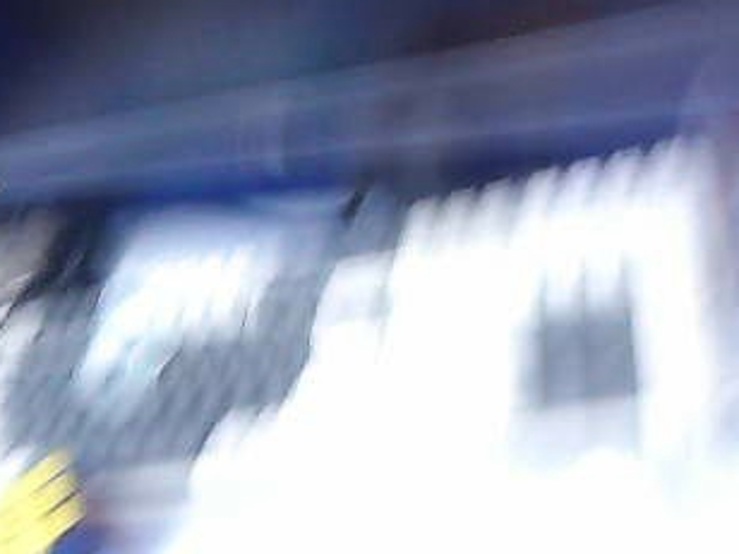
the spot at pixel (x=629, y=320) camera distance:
20.2 inches.
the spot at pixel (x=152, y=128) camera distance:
20.0 inches.
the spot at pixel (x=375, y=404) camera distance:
21.2 inches.
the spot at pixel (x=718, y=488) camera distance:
19.2 inches.
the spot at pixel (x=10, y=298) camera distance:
28.9 inches.
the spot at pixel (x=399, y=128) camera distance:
18.4 inches.
